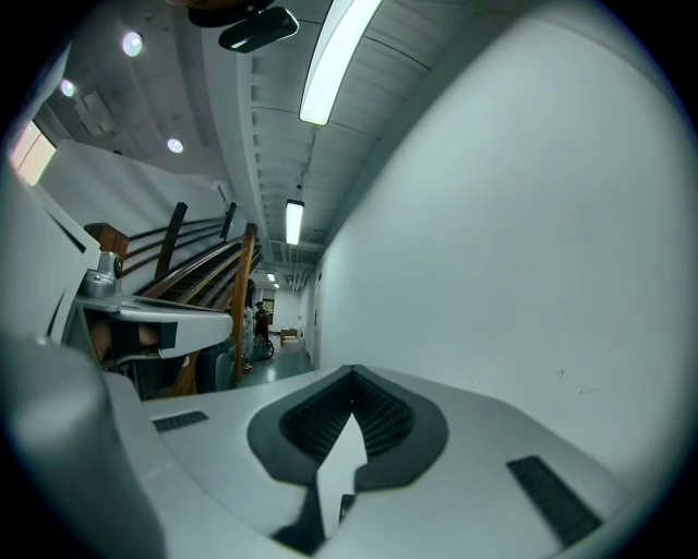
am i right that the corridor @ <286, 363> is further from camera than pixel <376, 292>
yep
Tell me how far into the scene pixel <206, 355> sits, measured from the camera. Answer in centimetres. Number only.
130.4
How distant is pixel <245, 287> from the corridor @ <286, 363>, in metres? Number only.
2.199
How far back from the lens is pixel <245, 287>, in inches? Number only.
91.0
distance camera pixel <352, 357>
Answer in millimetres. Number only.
1277
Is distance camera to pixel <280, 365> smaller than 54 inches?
nope
